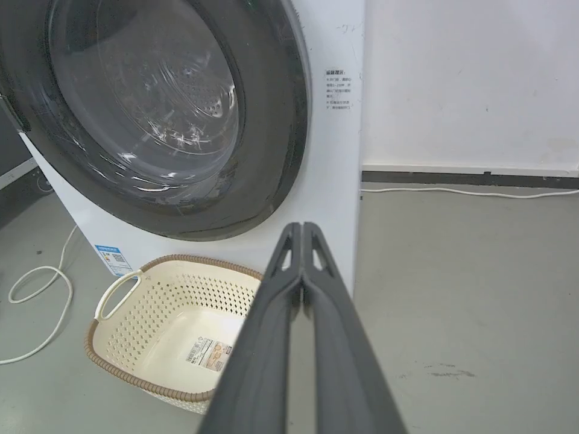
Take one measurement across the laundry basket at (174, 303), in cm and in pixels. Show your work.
Actual size ≈ 25.4 cm
Opposite edges: (139, 387), (194, 256)
Size in the image = √((194 − 139)² + (387 − 256)²) = 142 px
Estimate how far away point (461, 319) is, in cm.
60.8
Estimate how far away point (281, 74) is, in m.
0.319
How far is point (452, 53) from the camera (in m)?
0.749
